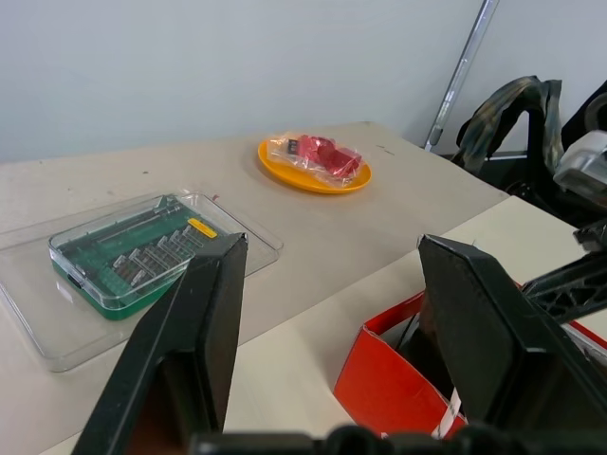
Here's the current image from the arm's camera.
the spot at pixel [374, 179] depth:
644 mm
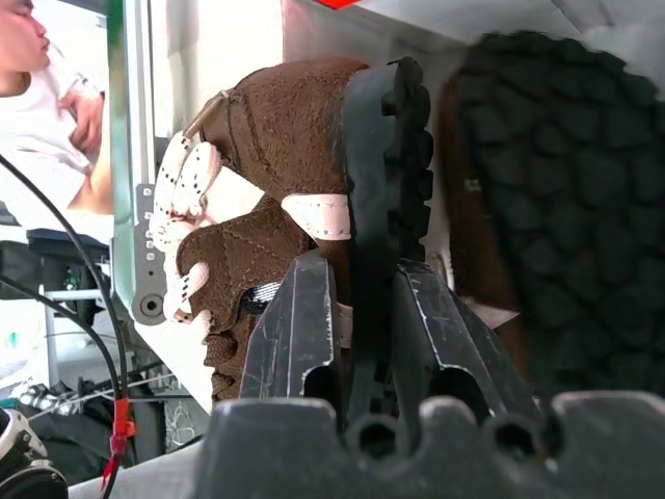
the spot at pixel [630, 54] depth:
121 mm
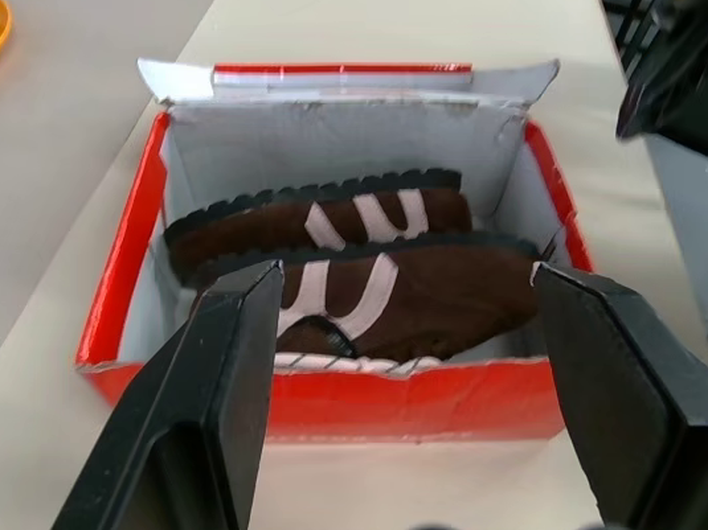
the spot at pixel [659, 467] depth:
63 mm
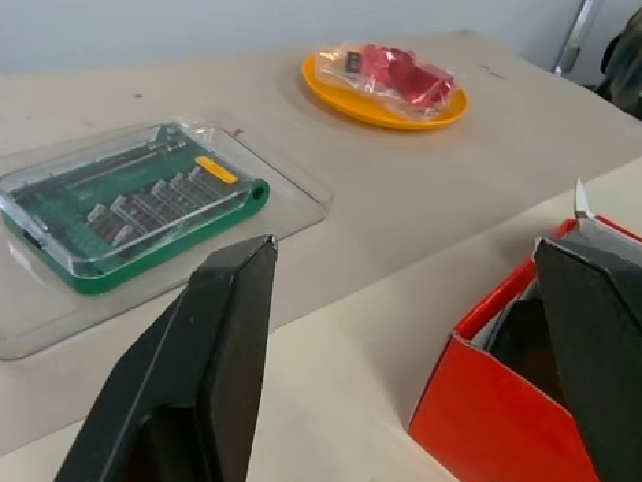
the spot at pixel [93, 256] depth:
313 mm
